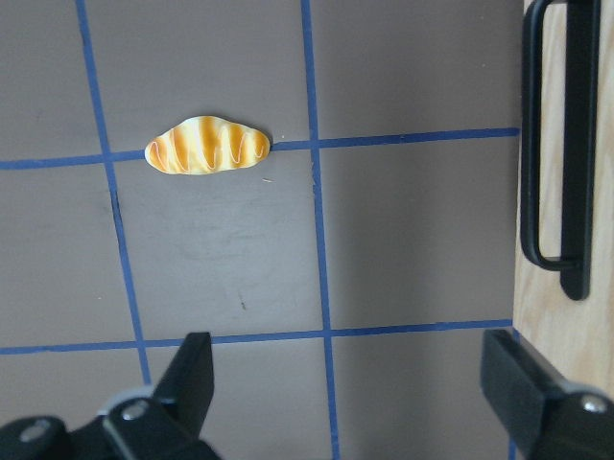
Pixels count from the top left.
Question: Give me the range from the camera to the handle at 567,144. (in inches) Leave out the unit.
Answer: 11.5

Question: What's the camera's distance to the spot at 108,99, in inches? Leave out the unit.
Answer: 19.7

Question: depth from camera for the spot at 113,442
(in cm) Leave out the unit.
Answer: 8.9

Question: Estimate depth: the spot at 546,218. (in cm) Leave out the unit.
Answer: 33.6

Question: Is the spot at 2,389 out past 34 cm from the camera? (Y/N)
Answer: Y.

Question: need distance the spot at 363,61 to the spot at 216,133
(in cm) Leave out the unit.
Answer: 17.8

